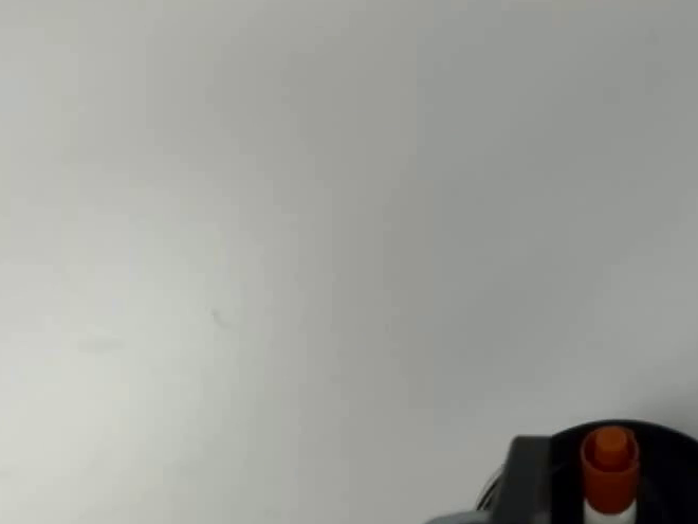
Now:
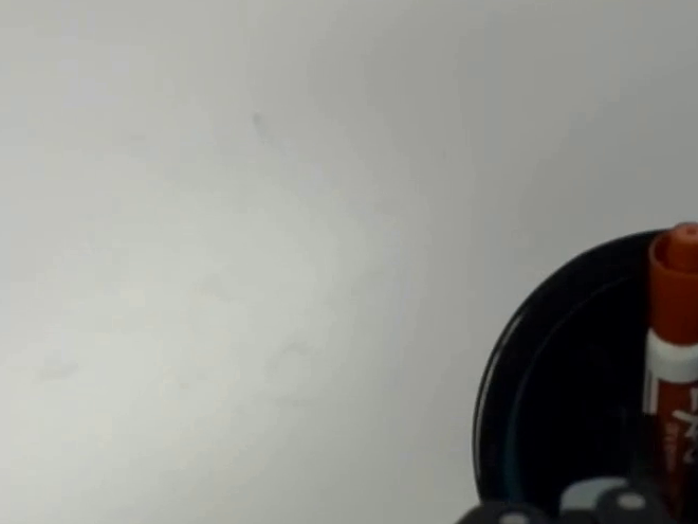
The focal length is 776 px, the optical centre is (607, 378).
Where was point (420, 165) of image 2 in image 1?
[366, 340]
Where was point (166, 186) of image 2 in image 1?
[138, 385]
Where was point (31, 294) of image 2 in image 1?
[20, 498]
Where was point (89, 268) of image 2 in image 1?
[73, 467]
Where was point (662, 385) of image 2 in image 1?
out of view
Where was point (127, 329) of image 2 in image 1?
[115, 517]
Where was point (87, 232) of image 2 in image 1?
[68, 435]
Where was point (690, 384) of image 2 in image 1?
out of view
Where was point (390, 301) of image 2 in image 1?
[352, 461]
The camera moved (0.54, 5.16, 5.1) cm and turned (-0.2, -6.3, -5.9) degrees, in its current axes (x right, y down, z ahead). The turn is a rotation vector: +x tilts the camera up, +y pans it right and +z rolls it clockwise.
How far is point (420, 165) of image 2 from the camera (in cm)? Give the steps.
Same point in image 1: (366, 340)
Lens distortion: small
Without the rotation = (366, 340) rotated by (0.2, 6.3, 5.9) degrees = (462, 319)
Disparity in y = 319 - 165 = 154 px
Pixels from centre = 319 - 378 = -59 px
Depth = (focal length * move down - pixels from centre * move ahead) / disparity = (776 * 5.16 - (-59) * 5.1) / 154 = (4004.16 - (-300.9)) / 154 = 4305.06 / 154 = 28.0 cm
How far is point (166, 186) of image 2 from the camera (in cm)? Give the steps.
Same point in image 1: (138, 385)
Lens distortion: small
Without the rotation = (138, 385) rotated by (0.2, 6.3, 5.9) degrees = (249, 341)
Disparity in y = 341 - 186 = 155 px
Pixels from centre = 341 - 378 = -37 px
Depth = (focal length * move down - pixels from centre * move ahead) / disparity = (776 * 5.16 - (-37) * 5.1) / 155 = (4004.16 - (-188.7)) / 155 = 4192.86 / 155 = 27.1 cm
